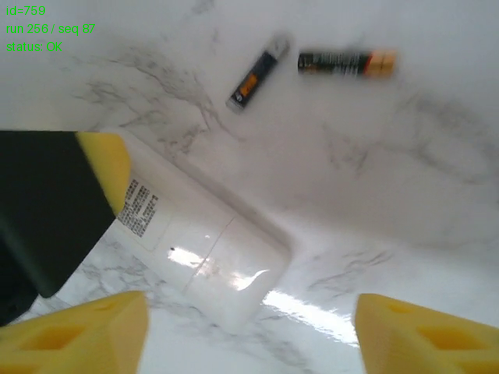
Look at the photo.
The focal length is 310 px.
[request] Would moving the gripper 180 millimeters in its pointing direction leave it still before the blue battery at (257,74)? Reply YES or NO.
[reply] NO
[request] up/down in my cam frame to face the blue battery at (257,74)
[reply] Up
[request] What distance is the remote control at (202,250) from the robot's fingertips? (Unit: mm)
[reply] ~68 millimeters
